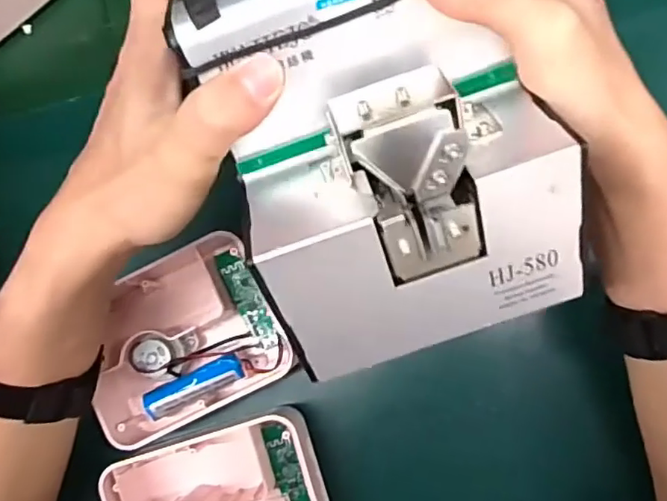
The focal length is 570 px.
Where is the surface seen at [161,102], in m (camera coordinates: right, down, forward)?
(-0.071, -0.061, 0.250)

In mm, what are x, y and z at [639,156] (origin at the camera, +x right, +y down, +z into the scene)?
(127, -38, 234)

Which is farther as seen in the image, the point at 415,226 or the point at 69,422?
the point at 69,422

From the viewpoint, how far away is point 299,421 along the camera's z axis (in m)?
0.377

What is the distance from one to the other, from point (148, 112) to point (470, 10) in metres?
0.134

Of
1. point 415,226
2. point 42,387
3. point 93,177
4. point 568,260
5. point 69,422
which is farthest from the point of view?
point 69,422

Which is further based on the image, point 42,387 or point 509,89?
point 42,387

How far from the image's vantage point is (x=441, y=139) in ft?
0.675

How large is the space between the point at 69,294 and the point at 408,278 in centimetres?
15.6

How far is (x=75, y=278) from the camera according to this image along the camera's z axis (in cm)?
26.3

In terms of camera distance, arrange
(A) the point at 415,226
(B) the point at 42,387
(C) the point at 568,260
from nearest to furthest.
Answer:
(A) the point at 415,226 → (C) the point at 568,260 → (B) the point at 42,387

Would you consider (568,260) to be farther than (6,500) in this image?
No

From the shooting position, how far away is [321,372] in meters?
0.258

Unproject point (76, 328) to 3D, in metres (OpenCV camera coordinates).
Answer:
(-0.125, 0.039, 0.285)

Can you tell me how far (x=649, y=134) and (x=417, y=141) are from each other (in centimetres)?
10.4

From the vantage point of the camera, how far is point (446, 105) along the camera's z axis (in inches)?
8.11

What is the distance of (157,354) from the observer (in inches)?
14.16

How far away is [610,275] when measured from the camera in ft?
0.910

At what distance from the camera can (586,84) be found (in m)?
0.221

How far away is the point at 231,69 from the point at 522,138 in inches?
4.79

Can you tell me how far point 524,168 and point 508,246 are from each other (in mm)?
33

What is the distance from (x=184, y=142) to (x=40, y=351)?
0.130m

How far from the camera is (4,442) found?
30.1 cm
